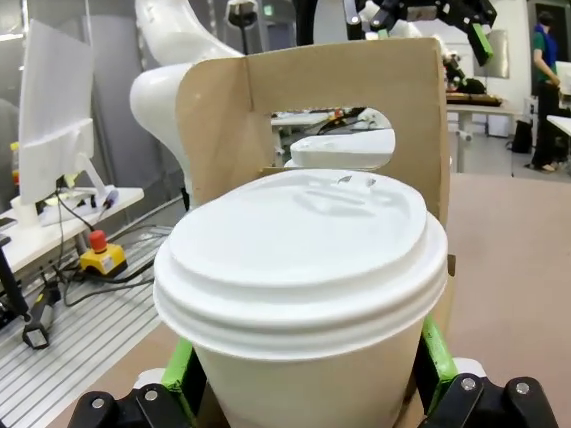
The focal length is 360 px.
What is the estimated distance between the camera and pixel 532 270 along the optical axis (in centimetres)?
34.4

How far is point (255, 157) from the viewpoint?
0.161m

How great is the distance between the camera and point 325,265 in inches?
2.67

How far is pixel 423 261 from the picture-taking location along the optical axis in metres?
0.073

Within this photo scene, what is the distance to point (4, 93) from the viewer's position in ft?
6.480

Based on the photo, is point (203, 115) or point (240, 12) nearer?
point (203, 115)

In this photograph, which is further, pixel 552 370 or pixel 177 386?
pixel 552 370

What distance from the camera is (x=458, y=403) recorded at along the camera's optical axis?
0.252 ft

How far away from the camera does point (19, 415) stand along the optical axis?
1.213ft

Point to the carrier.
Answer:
[317, 104]

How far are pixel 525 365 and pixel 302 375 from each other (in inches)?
10.24

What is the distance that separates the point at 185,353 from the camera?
106mm

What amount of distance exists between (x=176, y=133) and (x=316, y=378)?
56.1 centimetres

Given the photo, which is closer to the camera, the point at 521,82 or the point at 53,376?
the point at 53,376

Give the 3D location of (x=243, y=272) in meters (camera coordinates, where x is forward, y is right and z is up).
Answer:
(0.069, -0.008, -0.011)

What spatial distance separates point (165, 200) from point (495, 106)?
3.337 meters

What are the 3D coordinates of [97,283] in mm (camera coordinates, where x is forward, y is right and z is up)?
(712, -410, -147)

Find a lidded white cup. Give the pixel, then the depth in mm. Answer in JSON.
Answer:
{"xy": [302, 314], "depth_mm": 63}

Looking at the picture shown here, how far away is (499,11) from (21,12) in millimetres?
6006
